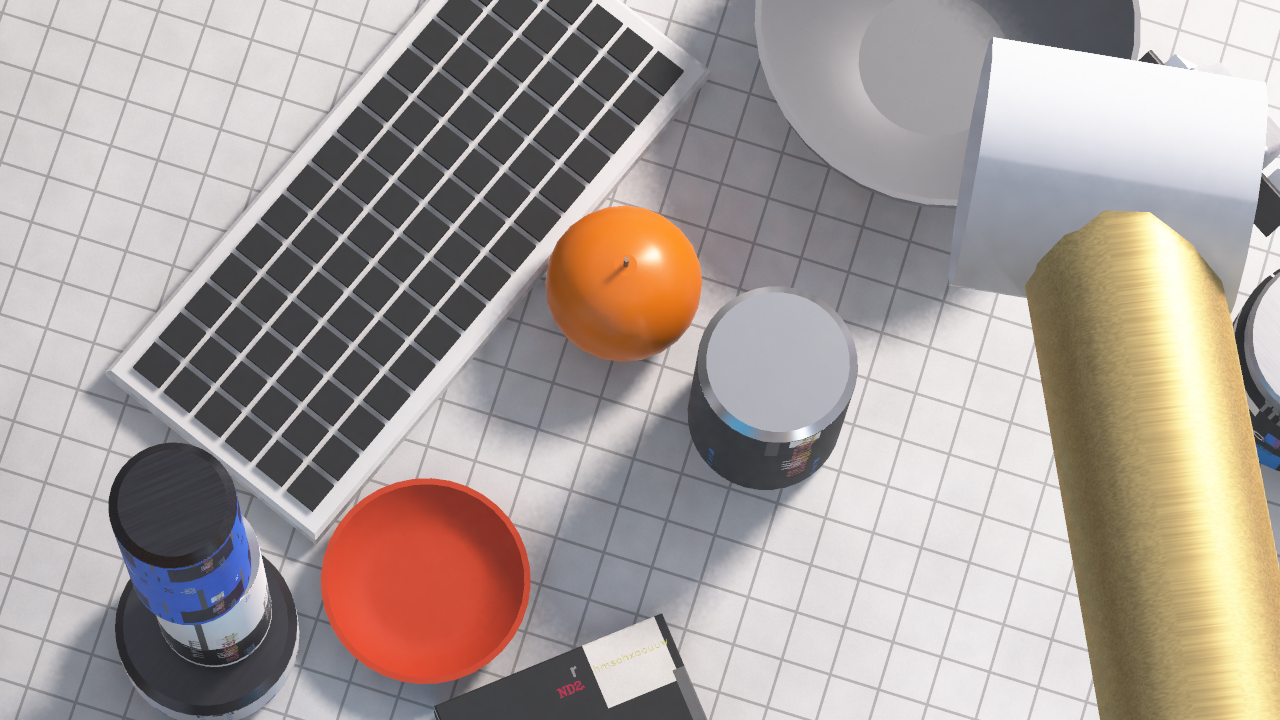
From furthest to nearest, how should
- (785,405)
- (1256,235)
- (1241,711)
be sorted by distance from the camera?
(1256,235) → (785,405) → (1241,711)

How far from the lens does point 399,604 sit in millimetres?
2237

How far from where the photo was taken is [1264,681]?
1.57 m

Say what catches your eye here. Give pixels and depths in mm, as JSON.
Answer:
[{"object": "can", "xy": [771, 387], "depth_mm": 2159}, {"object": "keyboard", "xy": [402, 240], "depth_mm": 2267}]

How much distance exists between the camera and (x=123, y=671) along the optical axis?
222.9 centimetres

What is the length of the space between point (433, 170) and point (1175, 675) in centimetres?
78.8

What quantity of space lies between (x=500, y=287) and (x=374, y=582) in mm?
154

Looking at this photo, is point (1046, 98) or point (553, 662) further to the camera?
point (553, 662)

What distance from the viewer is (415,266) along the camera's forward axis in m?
2.26

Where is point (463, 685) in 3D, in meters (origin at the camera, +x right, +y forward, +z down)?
(-0.084, 2.233, 0.154)

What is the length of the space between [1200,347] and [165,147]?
800mm

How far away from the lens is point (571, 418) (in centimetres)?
226.6

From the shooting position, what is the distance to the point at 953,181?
7.474 feet

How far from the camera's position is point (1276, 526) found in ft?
7.43

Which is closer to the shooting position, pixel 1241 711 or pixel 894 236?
pixel 1241 711

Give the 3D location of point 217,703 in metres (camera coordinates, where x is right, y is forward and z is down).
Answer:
(-0.196, 2.191, 0.160)

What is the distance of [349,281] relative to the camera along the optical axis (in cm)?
226.1

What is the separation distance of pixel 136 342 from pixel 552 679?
25.8 cm
